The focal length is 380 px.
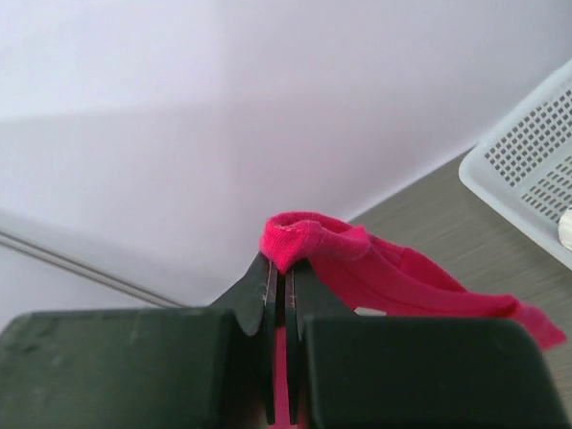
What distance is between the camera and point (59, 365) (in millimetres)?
32

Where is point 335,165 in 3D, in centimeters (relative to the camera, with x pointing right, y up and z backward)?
(9.8, 9.7, -74.2)

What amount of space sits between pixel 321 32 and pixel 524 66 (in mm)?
337

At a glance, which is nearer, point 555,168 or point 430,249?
point 555,168

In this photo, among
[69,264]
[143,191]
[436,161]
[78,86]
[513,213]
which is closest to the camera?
[513,213]

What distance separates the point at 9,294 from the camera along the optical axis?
84.8cm

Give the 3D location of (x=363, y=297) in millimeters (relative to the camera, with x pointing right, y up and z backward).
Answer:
(36, -38, -173)

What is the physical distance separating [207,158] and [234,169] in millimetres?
56

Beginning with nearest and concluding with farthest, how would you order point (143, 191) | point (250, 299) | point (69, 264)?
point (250, 299)
point (143, 191)
point (69, 264)

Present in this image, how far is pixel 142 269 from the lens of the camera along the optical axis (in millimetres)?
1009

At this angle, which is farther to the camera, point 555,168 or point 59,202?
point 59,202

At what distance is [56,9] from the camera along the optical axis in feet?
1.717

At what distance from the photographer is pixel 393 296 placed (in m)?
0.181

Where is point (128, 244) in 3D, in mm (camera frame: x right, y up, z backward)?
(-387, -73, -925)

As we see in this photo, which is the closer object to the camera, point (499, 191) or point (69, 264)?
point (499, 191)

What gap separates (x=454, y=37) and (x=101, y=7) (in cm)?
51.7

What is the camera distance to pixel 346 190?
792 millimetres

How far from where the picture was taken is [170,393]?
31mm

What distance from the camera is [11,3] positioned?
0.517 meters

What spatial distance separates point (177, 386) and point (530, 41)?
713 millimetres

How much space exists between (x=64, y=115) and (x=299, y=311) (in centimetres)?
71.7

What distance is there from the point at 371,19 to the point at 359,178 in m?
0.312

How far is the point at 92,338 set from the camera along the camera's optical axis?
0.034 meters
